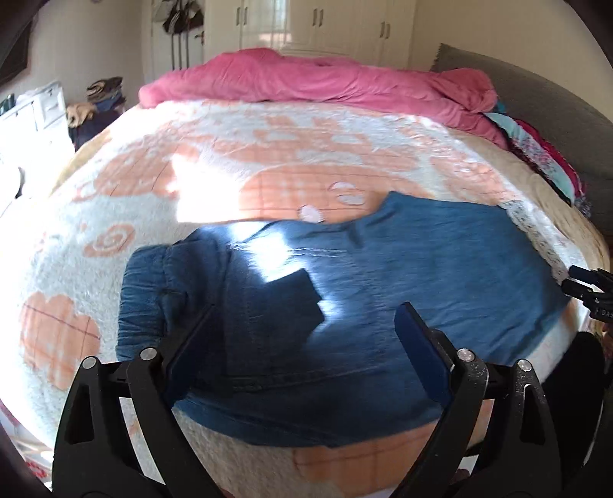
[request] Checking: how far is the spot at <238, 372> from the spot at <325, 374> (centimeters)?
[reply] 5
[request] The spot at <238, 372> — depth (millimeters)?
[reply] 112
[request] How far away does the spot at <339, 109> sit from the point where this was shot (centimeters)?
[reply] 63
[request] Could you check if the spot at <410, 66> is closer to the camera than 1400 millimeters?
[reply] No
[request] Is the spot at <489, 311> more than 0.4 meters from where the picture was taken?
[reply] No
